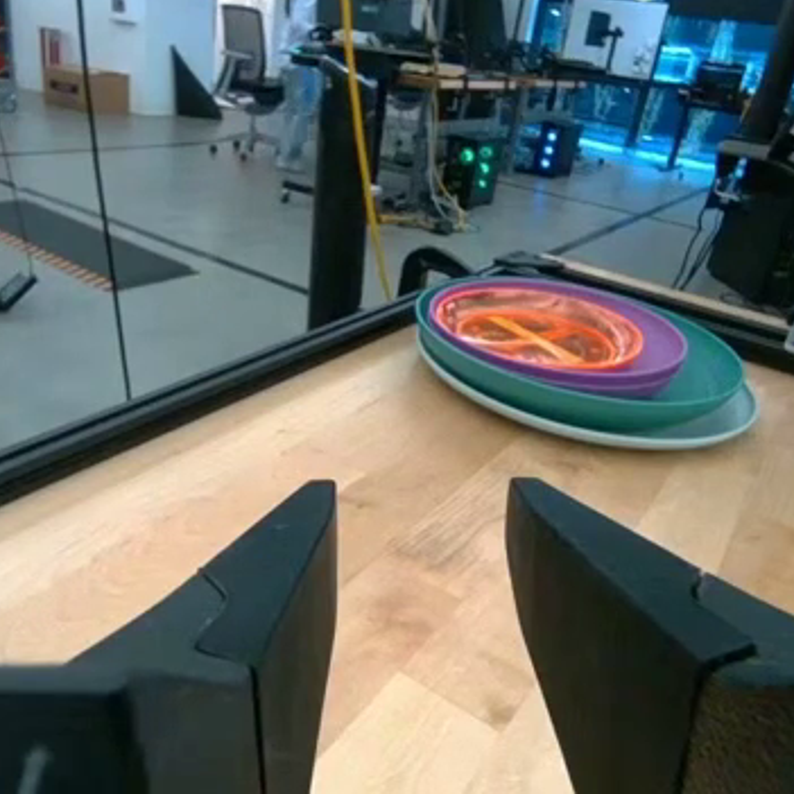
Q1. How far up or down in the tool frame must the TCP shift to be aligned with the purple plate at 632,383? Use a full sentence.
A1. The up/down move of the end effector in its own frame that lines it up with the purple plate at 632,383 is 10.6 cm down.

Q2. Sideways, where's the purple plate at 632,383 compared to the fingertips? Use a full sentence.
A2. The side offset from the fingertips to the purple plate at 632,383 works out to 17.9 cm right.

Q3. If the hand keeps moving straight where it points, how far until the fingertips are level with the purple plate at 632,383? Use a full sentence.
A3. The axial distance from the jaws to the purple plate at 632,383 is 37.1 cm.

